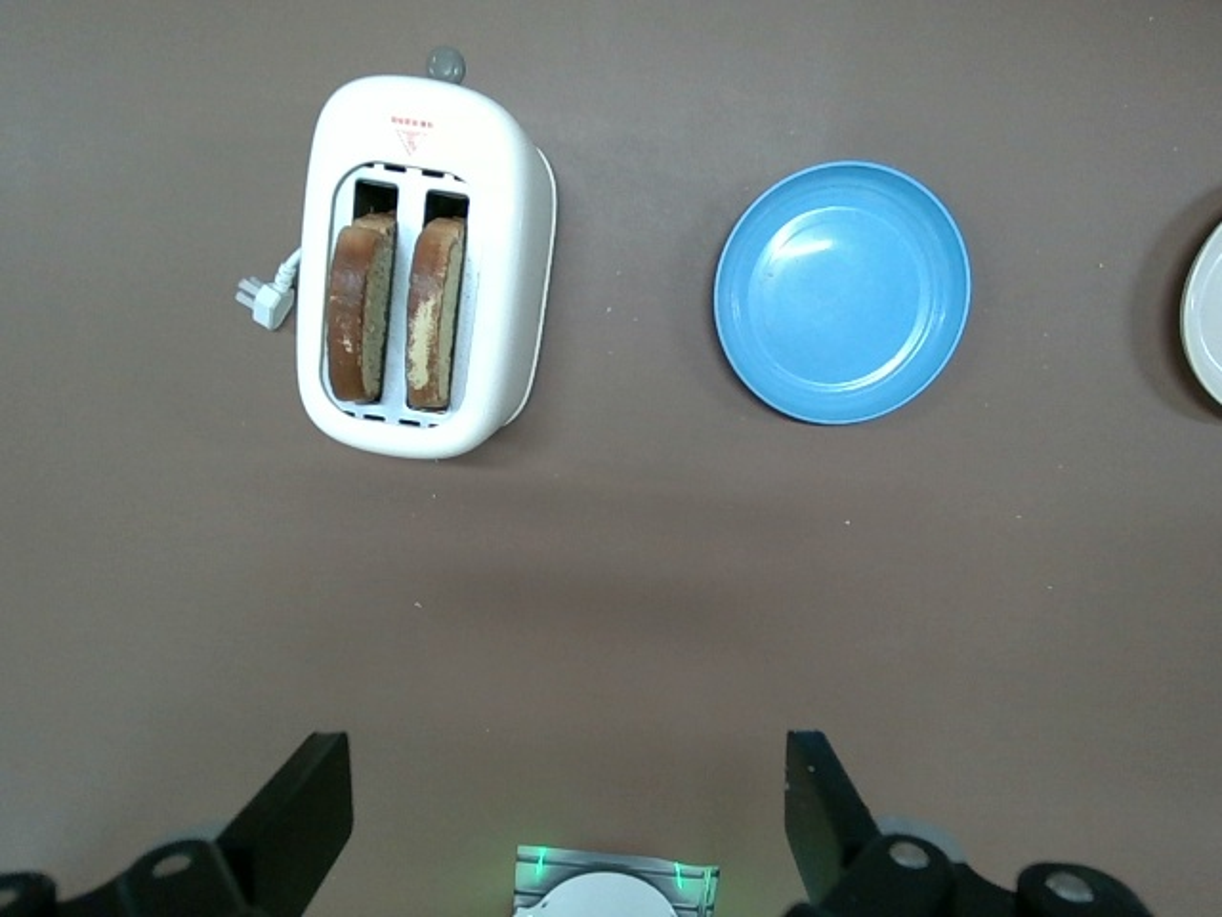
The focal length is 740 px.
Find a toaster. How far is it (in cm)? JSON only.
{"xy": [417, 148], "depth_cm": 41.7}
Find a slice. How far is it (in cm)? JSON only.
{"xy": [443, 239], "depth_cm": 39.4}
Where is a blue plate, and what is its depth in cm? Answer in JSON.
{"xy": [842, 295], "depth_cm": 58.2}
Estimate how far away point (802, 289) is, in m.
0.581
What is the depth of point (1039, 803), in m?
0.691
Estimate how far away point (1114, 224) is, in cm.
57.6
